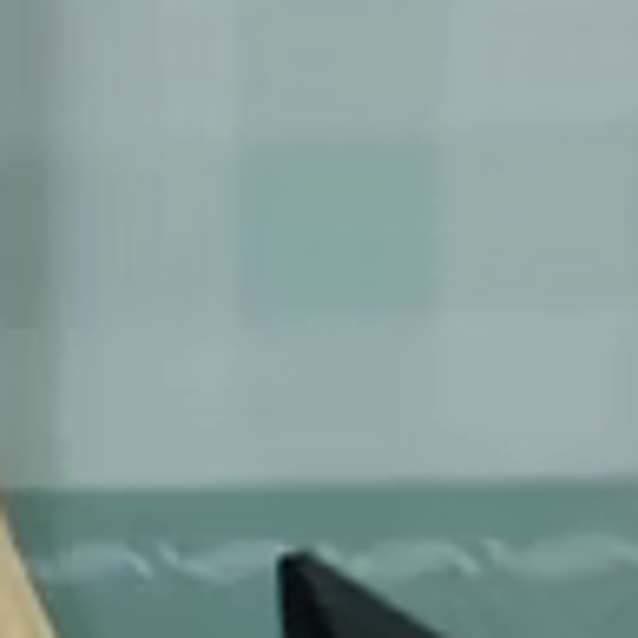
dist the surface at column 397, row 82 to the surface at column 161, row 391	8.7cm
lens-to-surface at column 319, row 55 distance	31.7cm
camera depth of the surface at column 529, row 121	31.9cm
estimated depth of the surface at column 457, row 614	35.2cm
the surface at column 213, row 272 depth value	33.3cm
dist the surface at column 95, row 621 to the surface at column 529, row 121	15.3cm
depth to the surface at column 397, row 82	31.7cm
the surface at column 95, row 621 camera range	35.8cm
